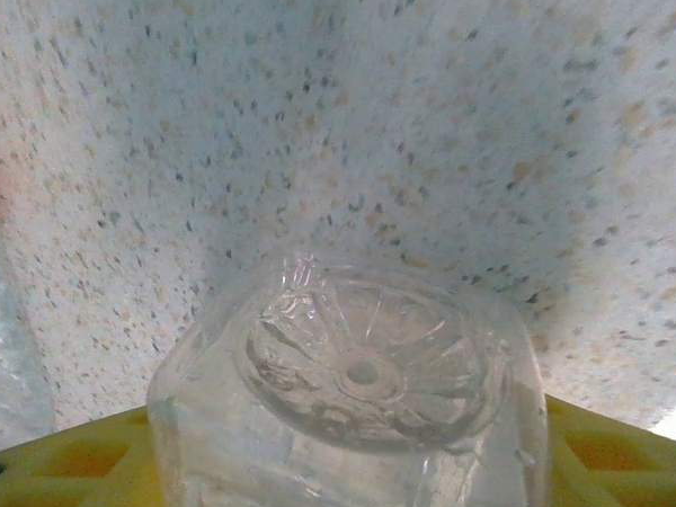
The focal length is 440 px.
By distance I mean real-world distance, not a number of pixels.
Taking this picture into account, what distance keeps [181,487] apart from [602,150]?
100 mm

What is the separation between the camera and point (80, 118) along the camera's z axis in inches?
5.26

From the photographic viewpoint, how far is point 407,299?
0.354 feet

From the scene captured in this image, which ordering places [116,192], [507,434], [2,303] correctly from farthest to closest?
[2,303] → [116,192] → [507,434]

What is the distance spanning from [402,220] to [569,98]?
0.139ft

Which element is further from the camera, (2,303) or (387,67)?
(2,303)

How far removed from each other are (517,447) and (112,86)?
5.31 inches

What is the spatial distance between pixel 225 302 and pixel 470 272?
0.229ft

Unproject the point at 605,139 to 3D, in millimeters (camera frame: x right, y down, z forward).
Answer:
(52, -22, 86)

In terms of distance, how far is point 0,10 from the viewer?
0.131m

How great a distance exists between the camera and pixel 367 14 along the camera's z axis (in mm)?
95

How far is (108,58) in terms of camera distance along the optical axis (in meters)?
0.123

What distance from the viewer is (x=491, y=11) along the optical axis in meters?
0.086

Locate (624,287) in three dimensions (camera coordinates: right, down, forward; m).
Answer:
(0.061, 0.007, 0.093)

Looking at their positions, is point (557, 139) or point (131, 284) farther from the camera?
point (131, 284)

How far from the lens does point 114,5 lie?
4.59 inches

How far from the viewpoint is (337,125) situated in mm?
105

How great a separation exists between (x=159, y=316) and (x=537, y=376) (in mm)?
117

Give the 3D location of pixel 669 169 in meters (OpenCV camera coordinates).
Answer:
(0.063, -0.016, 0.084)

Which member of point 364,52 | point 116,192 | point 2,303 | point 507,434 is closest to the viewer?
point 507,434

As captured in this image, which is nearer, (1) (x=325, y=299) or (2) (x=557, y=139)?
(2) (x=557, y=139)

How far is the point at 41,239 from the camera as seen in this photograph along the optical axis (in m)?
0.159

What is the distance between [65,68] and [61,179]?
0.119ft
